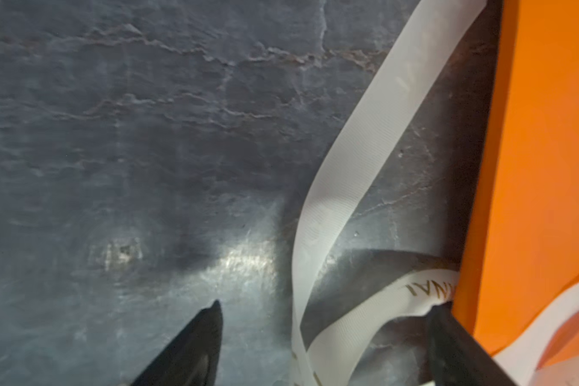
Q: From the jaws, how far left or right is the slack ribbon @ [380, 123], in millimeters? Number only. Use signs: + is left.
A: -29
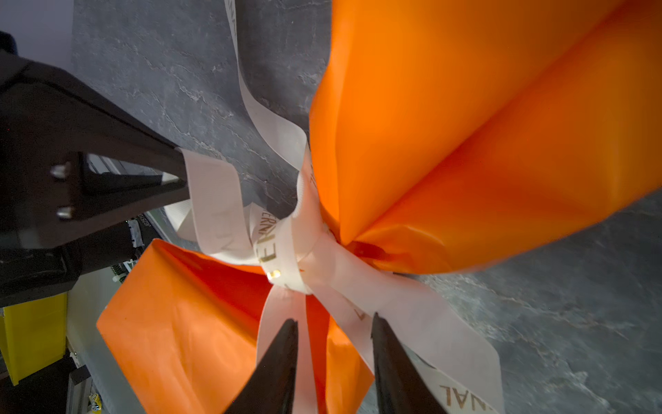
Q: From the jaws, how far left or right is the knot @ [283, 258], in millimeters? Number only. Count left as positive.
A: 20
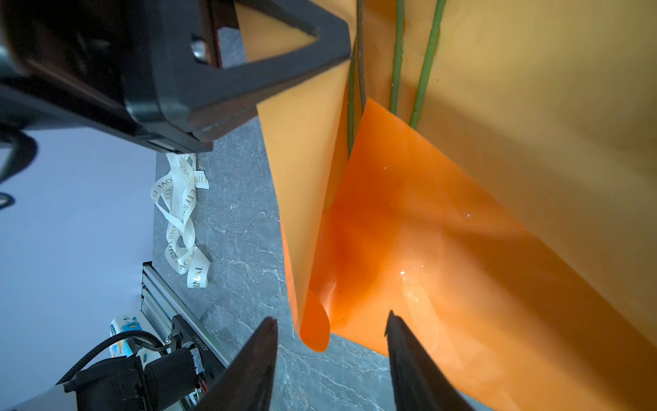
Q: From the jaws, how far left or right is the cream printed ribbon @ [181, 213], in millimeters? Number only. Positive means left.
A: 249
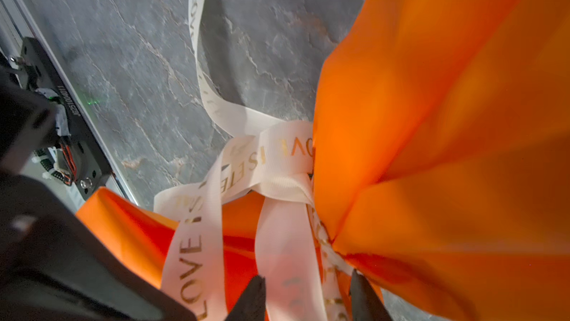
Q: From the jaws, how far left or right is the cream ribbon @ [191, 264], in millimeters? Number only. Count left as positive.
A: 48
